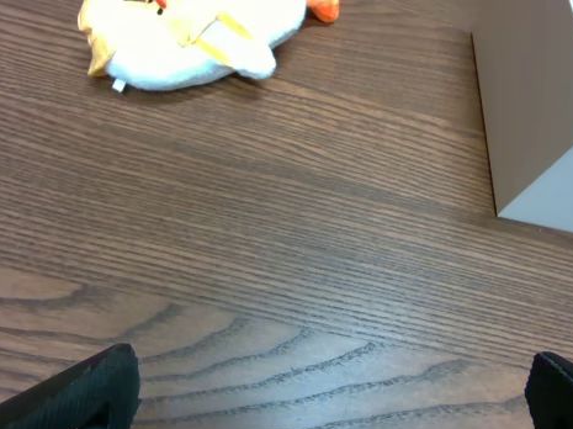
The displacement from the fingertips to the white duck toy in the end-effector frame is 90 mm to the left, 65 mm up and 163 mm forward.
